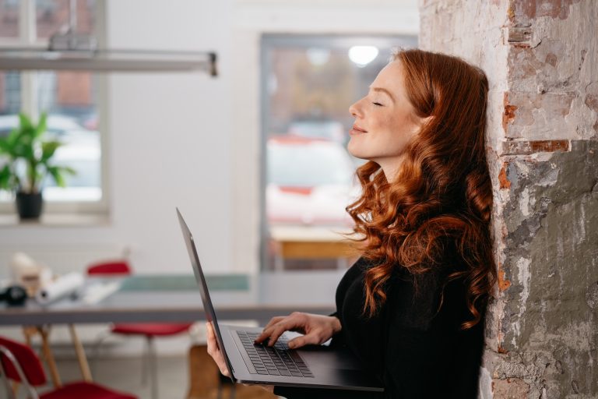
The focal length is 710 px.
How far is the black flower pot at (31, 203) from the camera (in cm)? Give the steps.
Endpoints: (29, 193), (29, 219)
Actual size: about 19.1 cm
Size in the image = 219 - 193 = 26 px
Distance from the camera = focal length * actual size / size in the image = 710 * 19.1 / 26 = 521.6 cm
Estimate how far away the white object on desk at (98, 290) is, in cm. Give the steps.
Endpoints: (83, 301), (119, 280)
Actual size: about 22.0 cm
Size in the image = sqrt((119 - 83)^2 + (301 - 280)^2) = 42 px
Distance from the camera = focal length * actual size / size in the image = 710 * 22.0 / 42 = 371.9 cm
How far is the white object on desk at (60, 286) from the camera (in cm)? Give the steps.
Endpoints: (36, 301), (83, 275)
Actual size: about 27.0 cm
Size in the image = sqrt((83 - 36)^2 + (301 - 275)^2) = 54 px
Distance from the camera = focal length * actual size / size in the image = 710 * 27.0 / 54 = 355.0 cm
